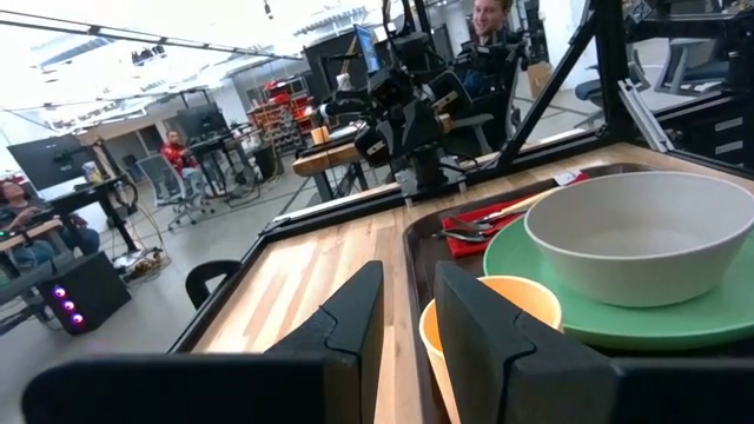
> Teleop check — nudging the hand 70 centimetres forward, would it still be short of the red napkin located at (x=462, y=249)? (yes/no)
no
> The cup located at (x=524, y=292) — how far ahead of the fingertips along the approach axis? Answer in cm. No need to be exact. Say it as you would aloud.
thirteen centimetres
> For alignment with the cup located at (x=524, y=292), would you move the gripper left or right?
right
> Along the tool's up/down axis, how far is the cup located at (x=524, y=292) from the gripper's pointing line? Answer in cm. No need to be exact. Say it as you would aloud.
down eight centimetres
